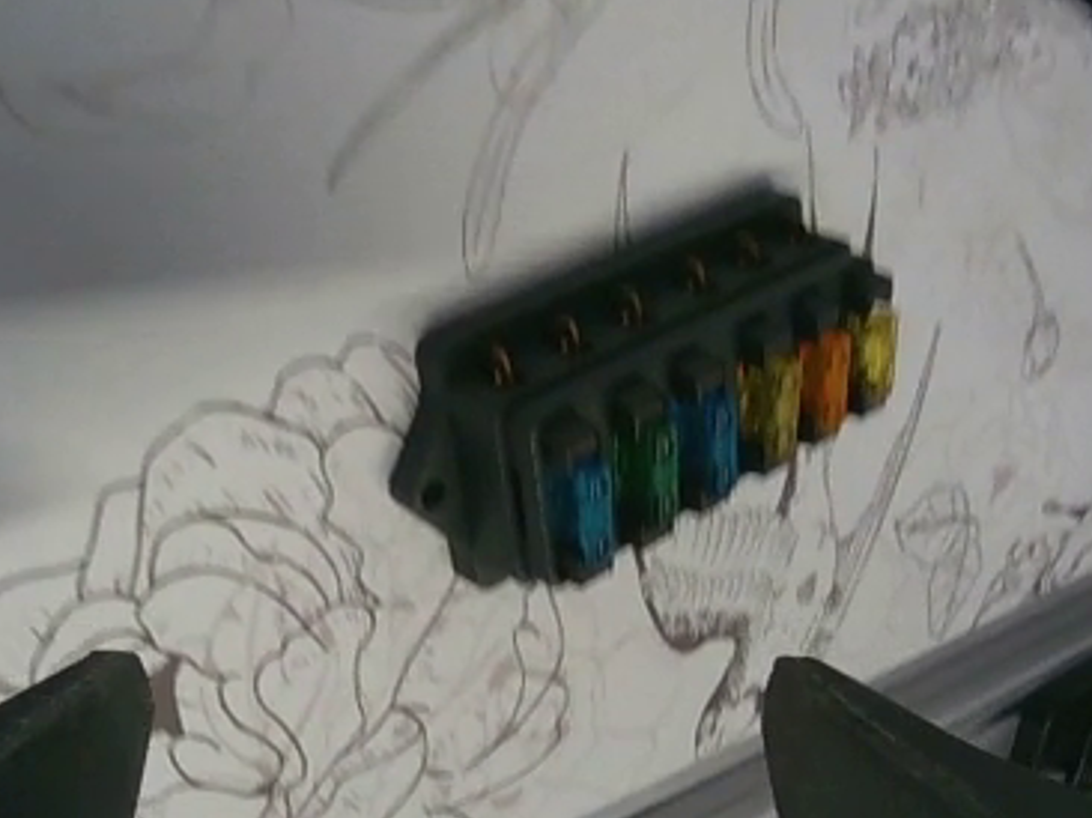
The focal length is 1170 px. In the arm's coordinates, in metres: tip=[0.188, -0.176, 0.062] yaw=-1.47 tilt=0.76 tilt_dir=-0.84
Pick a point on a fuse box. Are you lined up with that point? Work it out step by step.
Fuse box: at (601, 398)
Spot straight below the gripper: (213, 523)
Offset right in the picture ~ 0.059 m
Offset up in the picture ~ 0.015 m
Picture right, in the arm's axes = (cos(yaw), sin(yaw)) = (cos(-1.47), sin(-1.47)) = (0.101, -0.995)
Picture up, in the arm's axes = (-sin(yaw), cos(yaw)) = (0.995, 0.101)
Move = offset right * picture right + offset up * picture up = 0.059 * (0.101, -0.995) + 0.015 * (0.995, 0.101) = (0.021, -0.057) m
Target = tip + move = (0.188, -0.176) + (0.021, -0.057) = (0.209, -0.233) m
Distance to move = sqrt(0.021**2 + (-0.057)**2) = 0.061 m
Lined up (within 0.02 m)? 0.061 >= 0.02, so no
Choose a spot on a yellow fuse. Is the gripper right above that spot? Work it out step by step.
Yellow fuse: at (872, 374)
Spot straight below the gripper: (213, 523)
Offset right in the picture ~ 0.129 m
Offset up in the picture ~ 0.007 m
Picture right, in the arm's axes = (cos(yaw), sin(yaw)) = (cos(-1.47), sin(-1.47)) = (0.101, -0.995)
Picture up, in the arm's axes = (-sin(yaw), cos(yaw)) = (0.995, 0.101)
Move = offset right * picture right + offset up * picture up = 0.129 * (0.101, -0.995) + 0.007 * (0.995, 0.101) = (0.020, -0.128) m
Target = tip + move = (0.188, -0.176) + (0.020, -0.128) = (0.208, -0.304) m
Distance to move = sqrt(0.020**2 + (-0.128)**2) = 0.130 m
Lined up (within 0.02 m)? 0.130 >= 0.02, so no
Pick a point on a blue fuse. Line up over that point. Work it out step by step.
Blue fuse: at (580, 503)
Spot straight below the gripper: (213, 523)
Offset right in the picture ~ 0.050 m
Offset up in the picture ~ 0.001 m
Picture right, in the arm's axes = (cos(yaw), sin(yaw)) = (cos(-1.47), sin(-1.47)) = (0.101, -0.995)
Picture up, in the arm's axes = (-sin(yaw), cos(yaw)) = (0.995, 0.101)
Move = offset right * picture right + offset up * picture up = 0.050 * (0.101, -0.995) + 0.001 * (0.995, 0.101) = (0.006, -0.050) m
Target = tip + move = (0.188, -0.176) + (0.006, -0.050) = (0.194, -0.226) m
Distance to move = sqrt(0.006**2 + (-0.050)**2) = 0.050 m
Lined up before moving (within 0.02 m)? 0.050 >= 0.02, so no
